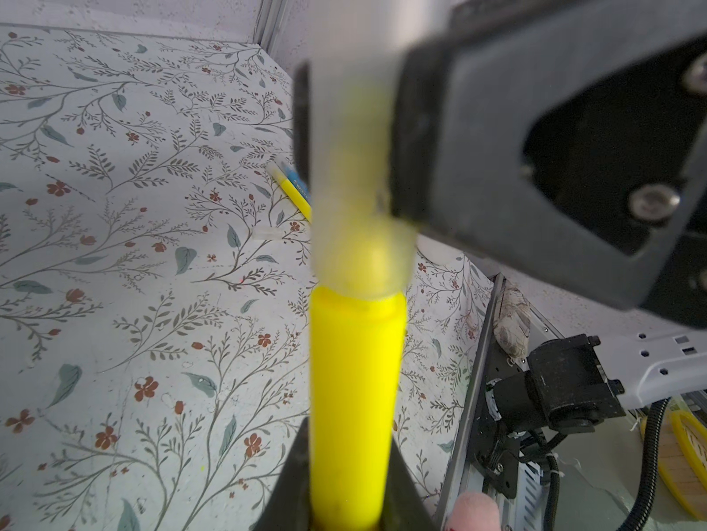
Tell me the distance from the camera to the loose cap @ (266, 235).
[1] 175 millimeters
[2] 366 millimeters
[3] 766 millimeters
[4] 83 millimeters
2
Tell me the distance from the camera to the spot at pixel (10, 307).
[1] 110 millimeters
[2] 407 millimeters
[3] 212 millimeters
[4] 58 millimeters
3
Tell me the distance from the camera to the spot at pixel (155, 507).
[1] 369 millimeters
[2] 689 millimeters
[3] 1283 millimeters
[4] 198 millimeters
4
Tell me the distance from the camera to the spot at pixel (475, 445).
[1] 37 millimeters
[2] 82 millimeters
2
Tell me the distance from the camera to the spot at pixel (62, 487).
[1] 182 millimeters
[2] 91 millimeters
1
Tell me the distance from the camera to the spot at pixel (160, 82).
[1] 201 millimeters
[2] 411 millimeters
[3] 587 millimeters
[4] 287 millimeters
2
